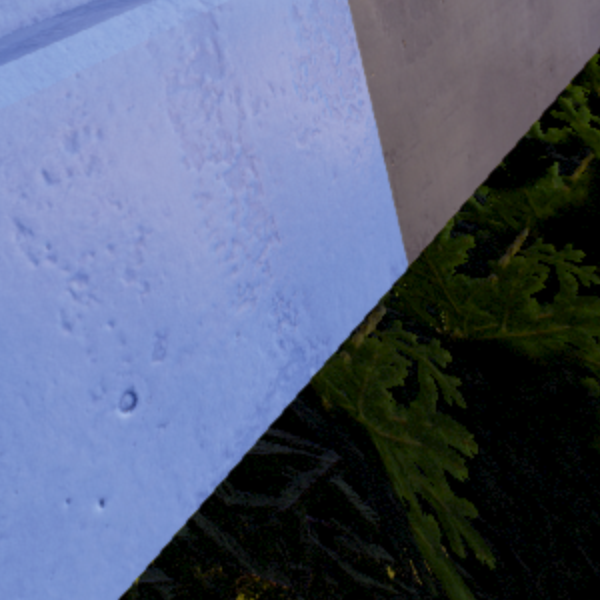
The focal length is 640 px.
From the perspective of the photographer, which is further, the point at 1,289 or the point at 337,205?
the point at 337,205

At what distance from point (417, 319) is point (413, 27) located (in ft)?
8.88

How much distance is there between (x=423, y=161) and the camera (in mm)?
1851

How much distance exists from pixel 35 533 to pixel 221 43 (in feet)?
3.04

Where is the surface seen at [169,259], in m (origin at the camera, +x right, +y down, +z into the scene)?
(-0.25, -0.08, 1.20)

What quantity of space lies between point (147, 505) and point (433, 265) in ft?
9.39

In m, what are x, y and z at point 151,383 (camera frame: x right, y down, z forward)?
(-0.28, 0.15, 1.23)

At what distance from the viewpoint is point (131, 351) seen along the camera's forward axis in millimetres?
1177

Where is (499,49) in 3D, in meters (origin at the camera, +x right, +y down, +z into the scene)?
(0.67, -0.85, 2.10)

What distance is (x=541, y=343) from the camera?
12.6 ft

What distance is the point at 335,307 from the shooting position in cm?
165

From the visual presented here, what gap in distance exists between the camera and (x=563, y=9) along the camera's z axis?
247 centimetres

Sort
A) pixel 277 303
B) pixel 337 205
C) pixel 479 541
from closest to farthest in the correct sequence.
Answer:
1. pixel 277 303
2. pixel 337 205
3. pixel 479 541

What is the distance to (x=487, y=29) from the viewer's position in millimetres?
2013

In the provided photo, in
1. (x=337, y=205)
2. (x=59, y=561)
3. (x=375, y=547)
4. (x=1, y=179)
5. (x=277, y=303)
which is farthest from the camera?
(x=375, y=547)

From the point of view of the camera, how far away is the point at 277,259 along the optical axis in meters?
1.44

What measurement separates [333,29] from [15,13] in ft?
2.41

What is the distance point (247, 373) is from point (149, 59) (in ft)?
2.31

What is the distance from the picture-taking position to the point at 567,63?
2596mm

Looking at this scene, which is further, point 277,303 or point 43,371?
point 277,303

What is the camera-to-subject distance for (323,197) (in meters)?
1.52

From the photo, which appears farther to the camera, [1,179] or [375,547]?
[375,547]

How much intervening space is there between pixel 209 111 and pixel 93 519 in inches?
30.4
